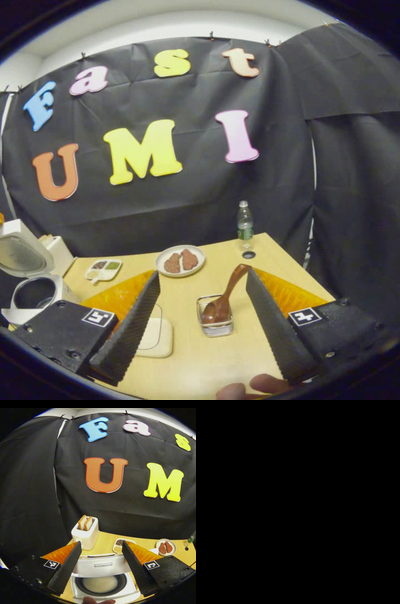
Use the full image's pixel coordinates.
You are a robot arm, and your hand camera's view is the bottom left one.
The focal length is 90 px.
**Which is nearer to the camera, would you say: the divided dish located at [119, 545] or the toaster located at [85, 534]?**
The toaster.

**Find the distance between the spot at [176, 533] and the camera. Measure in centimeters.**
54.3 centimeters.

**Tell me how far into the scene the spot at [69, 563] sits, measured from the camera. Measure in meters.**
0.084 meters.

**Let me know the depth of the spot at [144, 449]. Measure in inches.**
17.0 inches.

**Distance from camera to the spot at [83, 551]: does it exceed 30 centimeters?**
Yes.

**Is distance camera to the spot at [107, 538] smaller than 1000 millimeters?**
Yes.

